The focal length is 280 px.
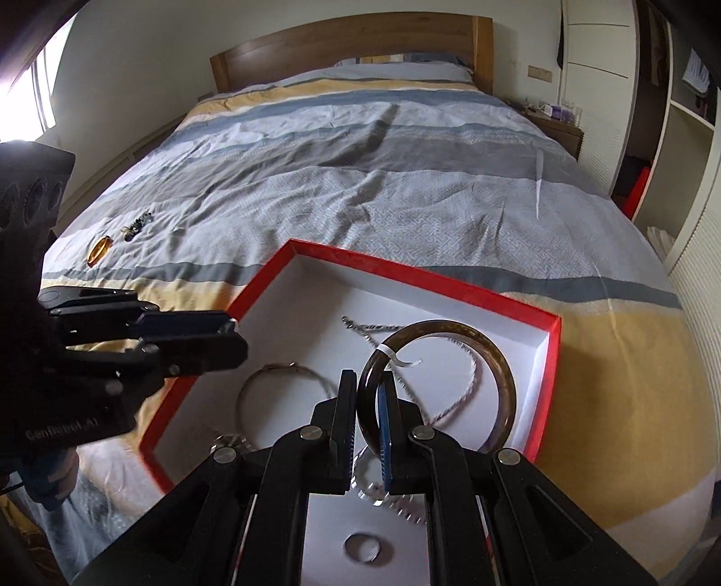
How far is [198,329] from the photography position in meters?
0.125

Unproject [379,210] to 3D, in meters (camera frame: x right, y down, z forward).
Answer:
(0.013, -0.100, 0.275)

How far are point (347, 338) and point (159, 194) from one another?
1.885ft

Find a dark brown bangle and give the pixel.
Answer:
(495, 360)

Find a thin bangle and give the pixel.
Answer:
(270, 374)

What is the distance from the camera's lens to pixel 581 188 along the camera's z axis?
0.283 metres

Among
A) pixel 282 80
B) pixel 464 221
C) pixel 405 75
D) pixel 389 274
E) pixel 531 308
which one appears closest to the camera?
pixel 531 308

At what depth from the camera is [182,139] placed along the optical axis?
0.921 m

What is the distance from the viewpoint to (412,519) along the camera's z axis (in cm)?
11.8

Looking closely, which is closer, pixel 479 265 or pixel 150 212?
pixel 479 265

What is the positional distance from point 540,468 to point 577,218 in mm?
272

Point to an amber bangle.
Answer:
[100,250]

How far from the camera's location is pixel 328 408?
9.6 centimetres

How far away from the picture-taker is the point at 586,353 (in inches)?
5.95

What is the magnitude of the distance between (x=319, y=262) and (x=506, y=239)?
168 mm

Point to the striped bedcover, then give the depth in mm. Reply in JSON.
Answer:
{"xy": [405, 180], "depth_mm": 311}

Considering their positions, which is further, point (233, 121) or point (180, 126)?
point (180, 126)

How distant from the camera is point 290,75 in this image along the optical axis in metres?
1.266

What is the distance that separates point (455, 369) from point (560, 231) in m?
0.196

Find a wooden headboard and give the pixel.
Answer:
(352, 40)

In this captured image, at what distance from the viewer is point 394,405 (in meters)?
0.095

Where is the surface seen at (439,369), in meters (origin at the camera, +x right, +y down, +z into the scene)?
(0.046, 0.040, 0.171)
